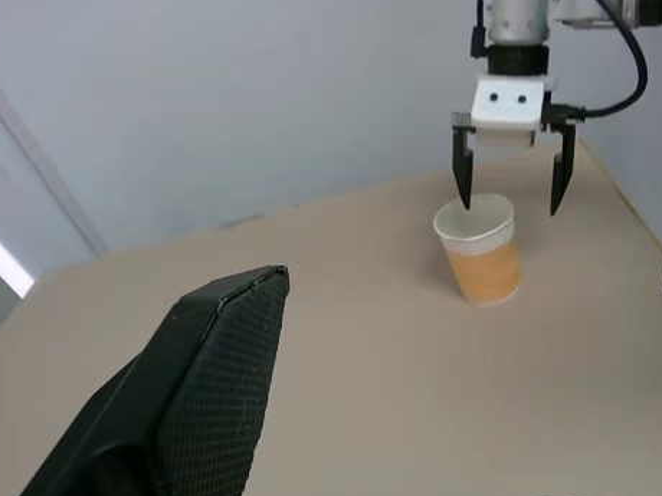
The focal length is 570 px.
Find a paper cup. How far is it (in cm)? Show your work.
Pixel: (477, 235)
Edges: (471, 201), (483, 304)
Apparent size = √((483 − 471)² + (304 − 201)²) = 104 px
Physical size ≈ 9.1 cm
Distance from the camera = focal length × physical size / apparent size = 570 × 9.1 / 104 = 49.9 cm
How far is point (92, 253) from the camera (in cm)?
96.0
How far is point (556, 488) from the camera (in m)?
0.35
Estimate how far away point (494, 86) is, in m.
0.44
